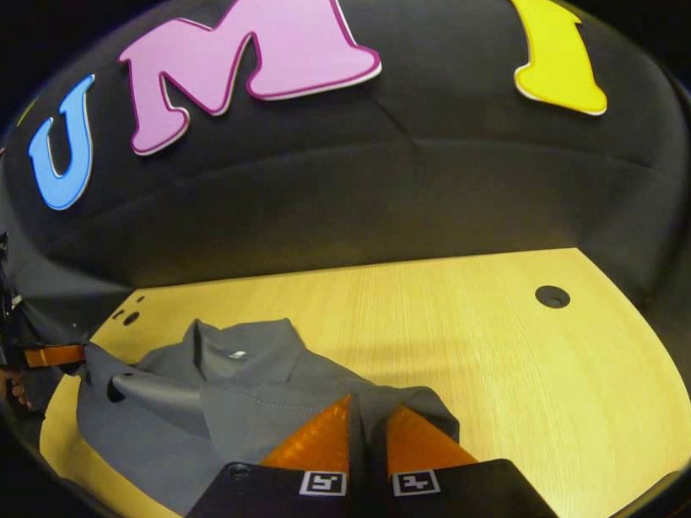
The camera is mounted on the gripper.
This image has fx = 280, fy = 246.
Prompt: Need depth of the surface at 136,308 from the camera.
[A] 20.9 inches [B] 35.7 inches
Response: A

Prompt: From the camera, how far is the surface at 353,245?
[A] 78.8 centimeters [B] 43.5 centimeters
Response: B

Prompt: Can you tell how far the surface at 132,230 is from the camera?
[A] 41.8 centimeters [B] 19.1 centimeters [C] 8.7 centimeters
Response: A

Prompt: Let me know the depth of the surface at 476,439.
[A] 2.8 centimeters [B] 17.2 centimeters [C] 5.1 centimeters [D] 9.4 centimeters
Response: B

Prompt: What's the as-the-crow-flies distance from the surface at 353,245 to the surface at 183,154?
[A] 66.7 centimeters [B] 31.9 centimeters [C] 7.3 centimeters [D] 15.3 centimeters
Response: B

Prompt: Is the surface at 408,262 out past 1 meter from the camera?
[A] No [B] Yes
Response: A

